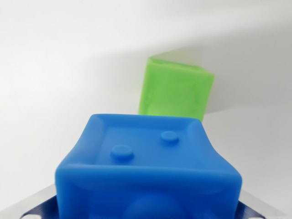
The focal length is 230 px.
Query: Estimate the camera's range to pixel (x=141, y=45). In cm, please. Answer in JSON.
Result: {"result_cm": 22.4}
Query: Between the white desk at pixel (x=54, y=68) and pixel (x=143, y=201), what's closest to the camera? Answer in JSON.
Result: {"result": "pixel (x=143, y=201)"}
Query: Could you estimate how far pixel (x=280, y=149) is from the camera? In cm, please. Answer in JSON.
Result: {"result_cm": 25.4}
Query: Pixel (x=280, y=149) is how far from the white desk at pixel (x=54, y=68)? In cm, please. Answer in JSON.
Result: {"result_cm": 25.3}
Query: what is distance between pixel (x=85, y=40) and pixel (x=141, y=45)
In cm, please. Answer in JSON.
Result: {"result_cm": 5.4}
